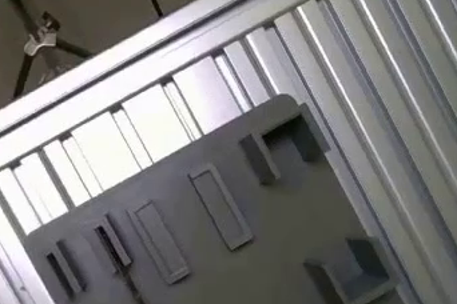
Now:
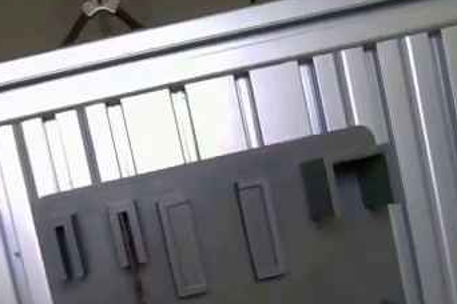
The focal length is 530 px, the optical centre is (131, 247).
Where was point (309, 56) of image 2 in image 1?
[220, 48]
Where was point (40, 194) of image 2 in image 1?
[27, 231]
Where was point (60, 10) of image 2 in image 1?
[3, 56]
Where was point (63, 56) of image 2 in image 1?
[13, 109]
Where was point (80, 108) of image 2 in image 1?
[40, 149]
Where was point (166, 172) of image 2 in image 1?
[127, 182]
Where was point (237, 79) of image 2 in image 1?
[164, 85]
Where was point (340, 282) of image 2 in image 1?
[303, 231]
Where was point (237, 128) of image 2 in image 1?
[177, 126]
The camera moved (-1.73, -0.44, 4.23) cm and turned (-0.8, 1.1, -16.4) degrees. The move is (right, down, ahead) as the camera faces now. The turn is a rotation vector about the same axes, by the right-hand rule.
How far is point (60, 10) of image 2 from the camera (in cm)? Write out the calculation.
Same point in image 1: (3, 56)
Lens distortion: small
Corrected for the turn = (3, 56) rotated by (0.8, -1.1, 16.4) degrees = (52, 17)
Parallax in x = 52 - 60 = -8 px, too small to triangulate
Estimated depth ≈ 104.1 cm
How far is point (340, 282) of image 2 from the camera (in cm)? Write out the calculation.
Same point in image 1: (303, 231)
Lens distortion: small
Corrected for the turn = (303, 231) rotated by (0.8, -1.1, 16.4) degrees = (291, 271)
Parallax in x = 291 - 340 = -49 px
Pixels from centre = 291 - 131 = 160 px
Depth = (focal length · move right - pixels from centre · move ahead) / parallax = (530 · (-1.73) - 160 · 4.23) / (-49) = (-916.9 - 676.8) / (-49) = -1593.7 / (-49) = 32.5 cm
